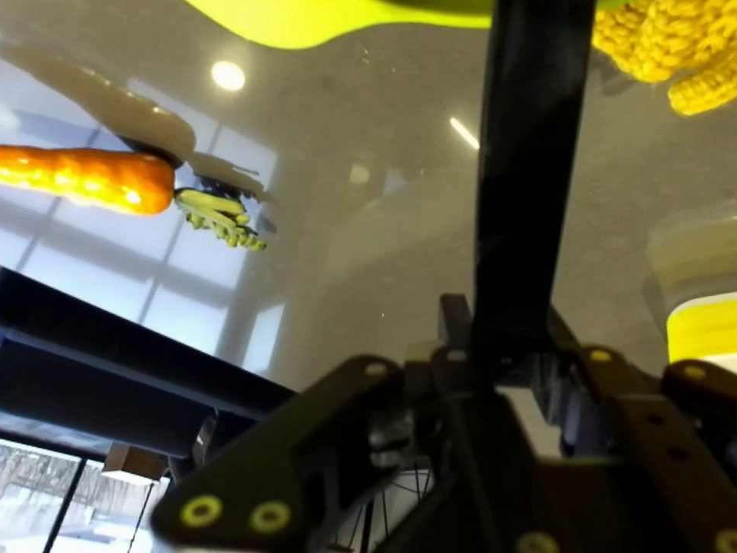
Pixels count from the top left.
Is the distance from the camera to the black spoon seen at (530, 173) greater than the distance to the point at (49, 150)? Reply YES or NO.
NO
